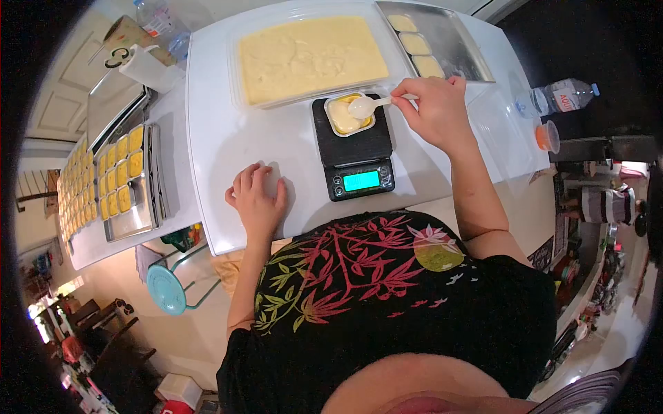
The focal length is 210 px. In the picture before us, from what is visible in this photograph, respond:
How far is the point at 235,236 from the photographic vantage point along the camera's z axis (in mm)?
401

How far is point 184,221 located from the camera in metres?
0.468

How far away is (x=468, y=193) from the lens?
0.256m

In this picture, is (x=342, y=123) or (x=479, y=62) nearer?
(x=342, y=123)

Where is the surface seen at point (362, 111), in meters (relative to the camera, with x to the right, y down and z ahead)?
(0.036, -0.161, 0.302)

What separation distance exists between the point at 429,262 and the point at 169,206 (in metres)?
0.635

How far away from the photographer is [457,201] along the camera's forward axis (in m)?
0.292

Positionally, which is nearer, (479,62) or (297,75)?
(297,75)

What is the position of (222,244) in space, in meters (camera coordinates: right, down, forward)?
(-0.247, 0.062, 0.397)

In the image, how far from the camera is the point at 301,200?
1.294ft

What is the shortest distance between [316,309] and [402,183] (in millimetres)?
307

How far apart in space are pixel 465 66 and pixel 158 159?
89.1cm

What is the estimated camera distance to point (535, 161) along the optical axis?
451 mm

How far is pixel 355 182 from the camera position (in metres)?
0.389

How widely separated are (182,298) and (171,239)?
0.308 metres

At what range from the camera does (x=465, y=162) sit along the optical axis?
0.230 metres

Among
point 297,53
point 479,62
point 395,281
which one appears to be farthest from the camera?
point 479,62

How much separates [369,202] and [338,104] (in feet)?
0.622

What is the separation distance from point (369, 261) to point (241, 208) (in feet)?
0.806

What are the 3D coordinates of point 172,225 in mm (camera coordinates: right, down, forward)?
(-470, 30, 462)

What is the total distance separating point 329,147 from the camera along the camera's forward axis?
370mm

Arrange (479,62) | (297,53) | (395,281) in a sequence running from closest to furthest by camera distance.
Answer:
(395,281) < (297,53) < (479,62)
